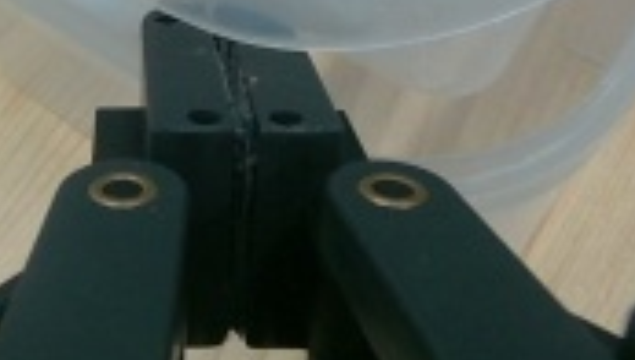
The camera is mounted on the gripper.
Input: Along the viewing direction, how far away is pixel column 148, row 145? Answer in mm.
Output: About 86 millimetres.
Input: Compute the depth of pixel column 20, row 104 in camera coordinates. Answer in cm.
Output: About 24.1 centimetres.
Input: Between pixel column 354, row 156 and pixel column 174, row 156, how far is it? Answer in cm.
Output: About 2.1 centimetres.
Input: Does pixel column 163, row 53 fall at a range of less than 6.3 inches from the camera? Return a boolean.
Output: True
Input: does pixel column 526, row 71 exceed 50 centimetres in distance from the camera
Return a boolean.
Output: False
